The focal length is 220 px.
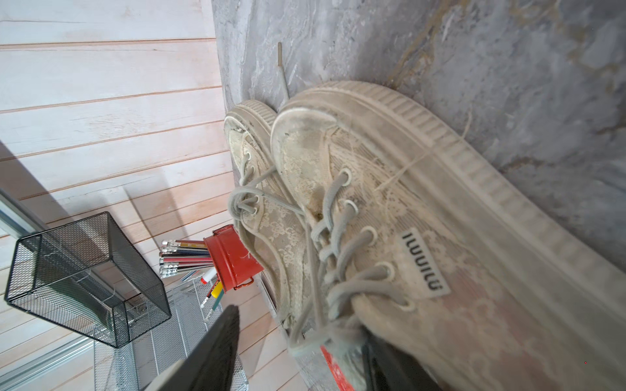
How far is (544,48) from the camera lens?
79mm

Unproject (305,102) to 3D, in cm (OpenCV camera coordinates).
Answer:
(0.3, -5.0, 12.8)

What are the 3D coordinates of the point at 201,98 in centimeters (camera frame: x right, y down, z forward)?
(-19.7, -17.5, 43.5)

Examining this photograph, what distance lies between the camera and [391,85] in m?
0.130

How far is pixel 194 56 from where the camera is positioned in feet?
1.262

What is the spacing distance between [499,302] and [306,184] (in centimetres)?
10.8

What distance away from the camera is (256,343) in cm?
72.2

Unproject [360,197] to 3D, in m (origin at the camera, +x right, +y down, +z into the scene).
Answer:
(0.029, 0.002, 0.107)

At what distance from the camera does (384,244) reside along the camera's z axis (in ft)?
0.320

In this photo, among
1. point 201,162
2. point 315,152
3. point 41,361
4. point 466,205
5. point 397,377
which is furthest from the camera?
point 41,361

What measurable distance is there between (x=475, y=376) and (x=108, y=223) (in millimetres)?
552

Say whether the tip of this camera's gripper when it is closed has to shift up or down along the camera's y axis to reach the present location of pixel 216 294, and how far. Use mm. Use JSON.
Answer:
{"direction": "down", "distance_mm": 112}

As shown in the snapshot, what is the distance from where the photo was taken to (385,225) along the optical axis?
3.89 inches

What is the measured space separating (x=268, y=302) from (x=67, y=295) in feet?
1.626

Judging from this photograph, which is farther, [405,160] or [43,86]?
[43,86]

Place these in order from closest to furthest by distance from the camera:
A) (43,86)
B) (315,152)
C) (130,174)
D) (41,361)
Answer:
1. (315,152)
2. (43,86)
3. (130,174)
4. (41,361)

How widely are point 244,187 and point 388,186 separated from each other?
141 mm

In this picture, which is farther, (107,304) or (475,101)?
(107,304)

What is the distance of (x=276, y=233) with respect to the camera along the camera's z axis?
187 mm

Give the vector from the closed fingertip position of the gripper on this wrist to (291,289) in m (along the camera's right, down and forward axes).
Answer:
(-0.007, 0.020, 0.076)

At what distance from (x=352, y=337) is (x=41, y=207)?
602mm

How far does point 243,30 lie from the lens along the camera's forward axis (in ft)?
0.861

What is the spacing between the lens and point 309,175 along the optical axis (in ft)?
0.477

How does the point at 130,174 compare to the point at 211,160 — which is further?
the point at 211,160

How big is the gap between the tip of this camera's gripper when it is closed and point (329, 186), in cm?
6.3

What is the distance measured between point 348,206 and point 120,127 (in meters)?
0.464

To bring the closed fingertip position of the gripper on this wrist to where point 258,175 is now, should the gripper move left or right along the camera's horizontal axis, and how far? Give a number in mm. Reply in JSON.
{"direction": "left", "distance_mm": 44}
